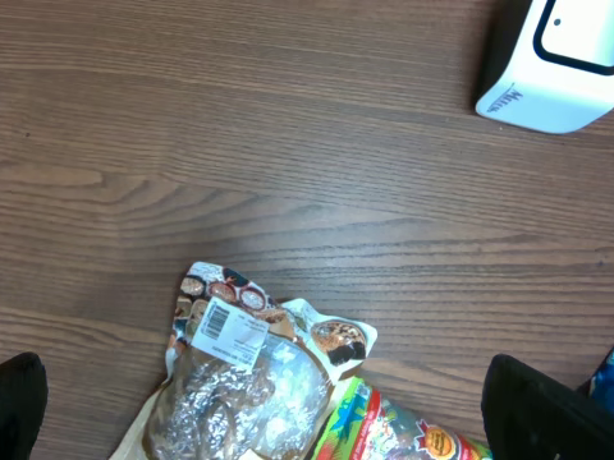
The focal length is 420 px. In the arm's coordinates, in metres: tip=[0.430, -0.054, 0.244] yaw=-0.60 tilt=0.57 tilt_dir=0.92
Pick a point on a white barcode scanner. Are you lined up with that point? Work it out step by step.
White barcode scanner: pixel (568, 44)
Going straight down, the gripper lands at: (247, 308)
Gap right in the image ≈ 0.229 m
Gap up in the image ≈ 0.192 m
Image right, in the arm's axes = (cos(yaw), sin(yaw)) = (cos(-0.60), sin(-0.60)) = (0.825, -0.565)
Image up, in the arm's axes = (-sin(yaw), cos(yaw)) = (0.565, 0.825)
Move = gap right × image right + gap up × image up = 0.229 × (0.825, -0.565) + 0.192 × (0.565, 0.825) = (0.297, 0.029) m
New position = tip + move = (0.430, -0.054) + (0.297, 0.029) = (0.727, -0.025) m
Distance to move = √(0.297² + 0.029²) = 0.298 m
Lined up (within 0.02 m)? 0.298 ≥ 0.02, so no
